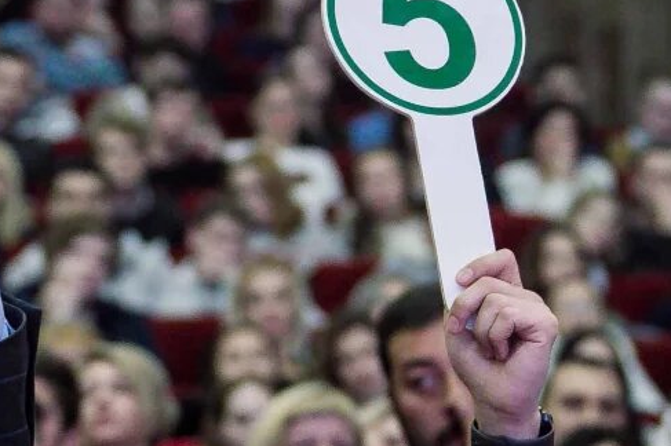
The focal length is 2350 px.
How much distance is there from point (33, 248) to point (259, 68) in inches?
94.1

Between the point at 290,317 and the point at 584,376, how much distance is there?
1.26 m

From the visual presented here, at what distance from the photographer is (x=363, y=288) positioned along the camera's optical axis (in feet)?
13.1

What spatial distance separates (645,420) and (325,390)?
1080 mm

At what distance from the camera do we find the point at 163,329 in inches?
174

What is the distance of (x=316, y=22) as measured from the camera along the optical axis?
672 cm

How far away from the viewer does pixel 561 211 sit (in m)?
5.61

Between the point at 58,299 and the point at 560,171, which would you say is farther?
the point at 560,171

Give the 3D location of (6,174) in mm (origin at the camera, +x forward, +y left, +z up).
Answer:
(4730, 664, 98)

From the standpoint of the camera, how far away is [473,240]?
1.52 meters

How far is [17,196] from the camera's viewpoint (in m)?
4.75

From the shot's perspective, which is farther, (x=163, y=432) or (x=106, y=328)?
(x=106, y=328)

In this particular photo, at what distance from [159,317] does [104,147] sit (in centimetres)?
58

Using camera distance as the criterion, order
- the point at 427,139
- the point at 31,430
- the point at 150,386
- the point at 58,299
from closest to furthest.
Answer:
1. the point at 31,430
2. the point at 427,139
3. the point at 150,386
4. the point at 58,299

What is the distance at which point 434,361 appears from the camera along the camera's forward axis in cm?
225

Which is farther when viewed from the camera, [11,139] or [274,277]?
[11,139]

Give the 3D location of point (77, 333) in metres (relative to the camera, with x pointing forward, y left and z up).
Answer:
(3.67, 0.40, -0.17)

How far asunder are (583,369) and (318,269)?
1727 mm

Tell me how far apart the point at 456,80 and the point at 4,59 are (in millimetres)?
4018

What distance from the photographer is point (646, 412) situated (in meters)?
4.19

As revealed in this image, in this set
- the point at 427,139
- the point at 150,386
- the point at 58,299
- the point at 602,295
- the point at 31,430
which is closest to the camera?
the point at 31,430

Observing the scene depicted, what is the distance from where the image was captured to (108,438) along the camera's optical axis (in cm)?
330

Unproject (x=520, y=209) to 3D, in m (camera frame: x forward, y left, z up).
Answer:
(5.67, -0.44, 0.03)
